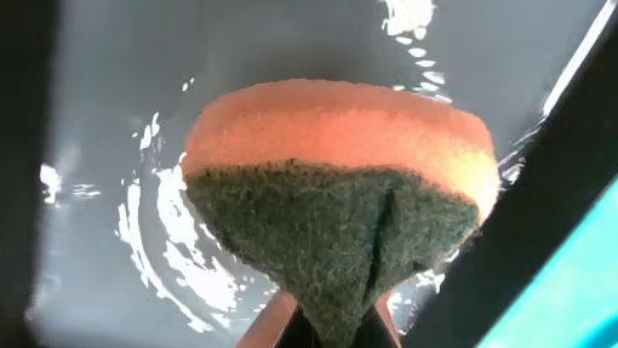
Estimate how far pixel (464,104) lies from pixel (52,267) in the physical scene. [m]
0.197 meters

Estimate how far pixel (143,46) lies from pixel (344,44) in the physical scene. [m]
0.070 meters

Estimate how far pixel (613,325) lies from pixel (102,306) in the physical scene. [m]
0.253 meters

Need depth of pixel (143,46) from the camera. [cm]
14.1 centimeters

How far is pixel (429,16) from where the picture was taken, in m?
0.127 meters

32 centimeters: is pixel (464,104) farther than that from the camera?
no

